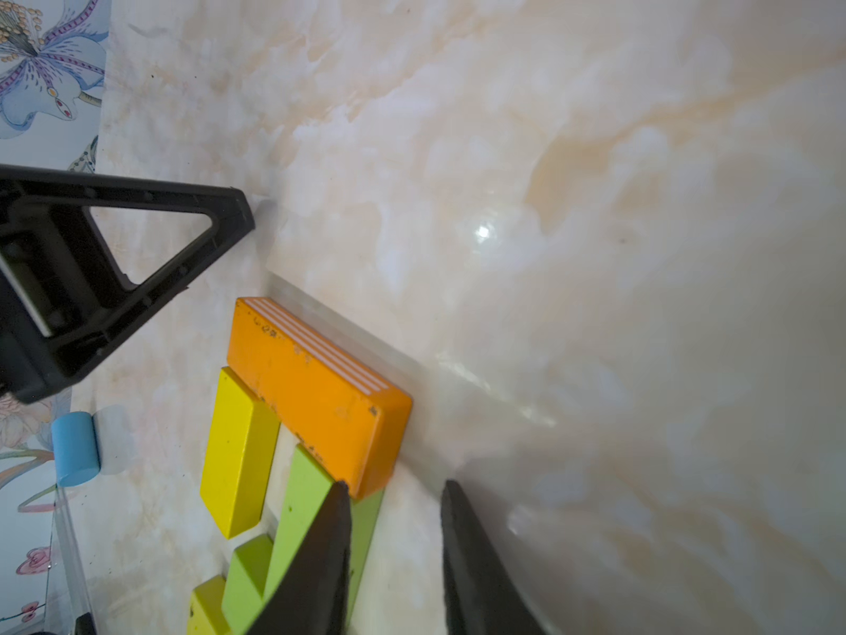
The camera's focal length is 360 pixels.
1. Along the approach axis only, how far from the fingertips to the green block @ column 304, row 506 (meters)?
approximately 0.010 meters
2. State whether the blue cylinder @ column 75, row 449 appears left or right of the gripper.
left
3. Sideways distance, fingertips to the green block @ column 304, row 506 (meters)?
left 0.031 meters
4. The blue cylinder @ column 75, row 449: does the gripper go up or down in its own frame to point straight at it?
down
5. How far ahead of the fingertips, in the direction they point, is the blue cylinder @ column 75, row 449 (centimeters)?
approximately 17.2 centimeters
